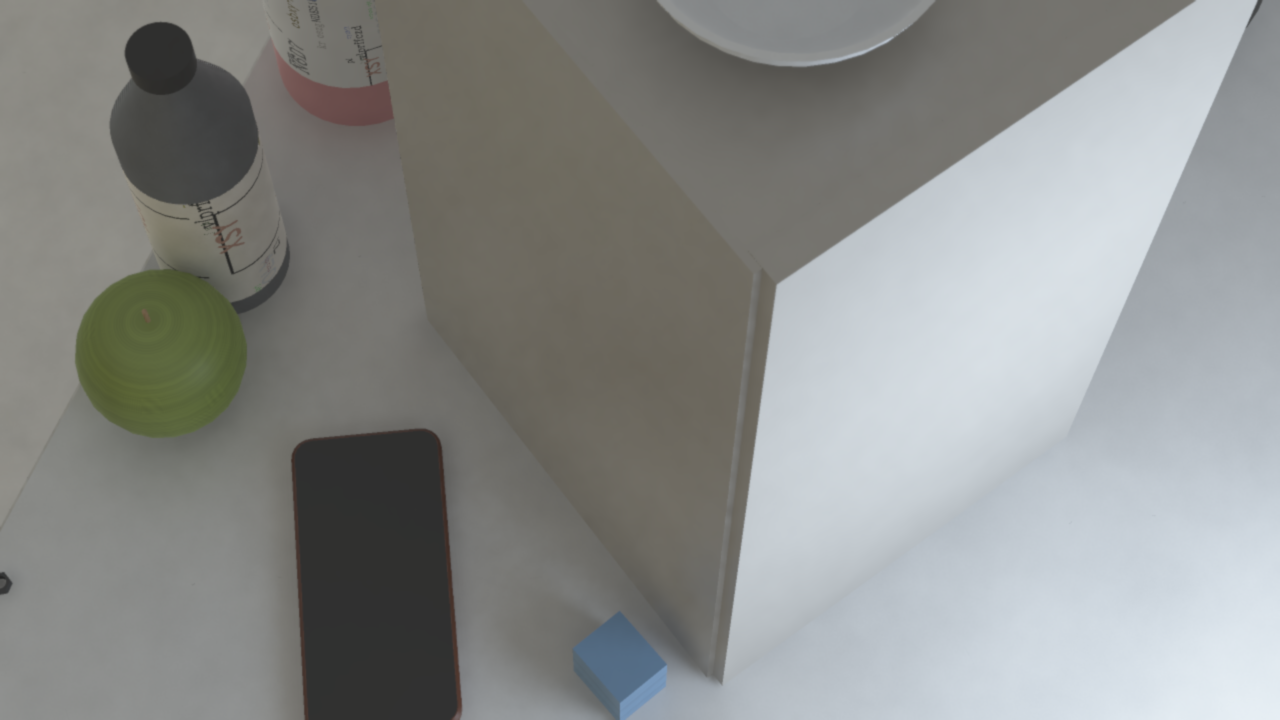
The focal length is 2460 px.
[request] So is the bottle @ x=198, y=168 further from the camera than 85cm, would you say? Reply YES or NO.
[reply] YES
[request] farther from camera: pixel x=64, y=356 or the block @ x=619, y=667?
[reply] Pixel x=64, y=356
[request] How far does pixel x=327, y=529 lie from the point of view of this shot, in cm?
[reply] 120.8cm
[request] What's the depth to pixel x=627, y=626, in cm?
[reply] 116.1cm
[request] If I'm looking through this camera, how far away is pixel x=215, y=335, in cm?
[reply] 118.8cm
[request] How far do you reckon the block @ x=619, y=667 is from pixel x=64, y=356, in cm?
[reply] 89.1cm
[request] From the camera, how far is pixel x=631, y=507, in cm?
[reply] 111.6cm
[request] Camera-to-pixel x=292, y=653 range, in cm?
[reply] 119.1cm
